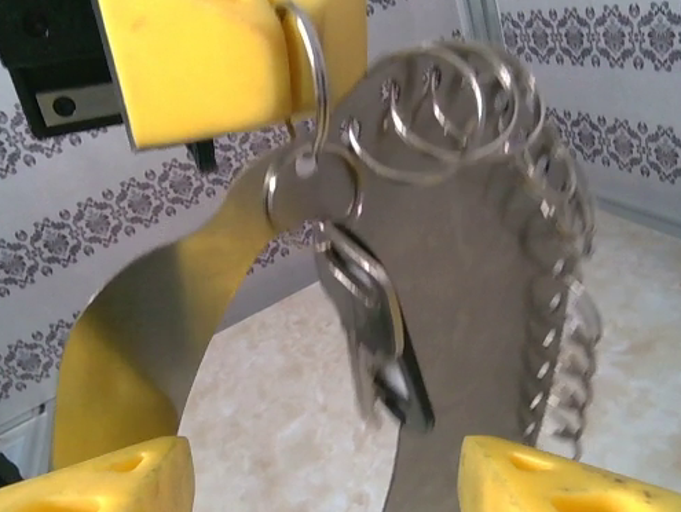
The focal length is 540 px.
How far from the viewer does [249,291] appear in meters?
0.813

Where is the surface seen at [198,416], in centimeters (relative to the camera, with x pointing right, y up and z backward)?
(-16.5, -18.6, -62.2)

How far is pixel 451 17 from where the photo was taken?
781 mm

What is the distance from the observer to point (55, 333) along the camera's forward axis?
28.73 inches

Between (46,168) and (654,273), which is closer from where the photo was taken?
(654,273)

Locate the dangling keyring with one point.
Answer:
(363, 295)

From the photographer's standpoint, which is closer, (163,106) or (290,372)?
(163,106)

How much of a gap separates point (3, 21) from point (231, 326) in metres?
0.660

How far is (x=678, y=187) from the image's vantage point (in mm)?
630

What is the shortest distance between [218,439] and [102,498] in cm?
54.8

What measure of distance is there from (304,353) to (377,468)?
207mm

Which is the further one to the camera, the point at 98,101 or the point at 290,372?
the point at 290,372

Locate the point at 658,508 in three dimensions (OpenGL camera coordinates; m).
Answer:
(0.039, -0.031, -0.067)

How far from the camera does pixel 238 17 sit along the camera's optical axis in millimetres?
81

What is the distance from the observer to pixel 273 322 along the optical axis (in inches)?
29.15

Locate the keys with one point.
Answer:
(372,337)

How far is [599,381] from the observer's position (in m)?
0.483

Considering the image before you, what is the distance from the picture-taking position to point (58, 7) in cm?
13.2

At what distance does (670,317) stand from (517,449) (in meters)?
0.520
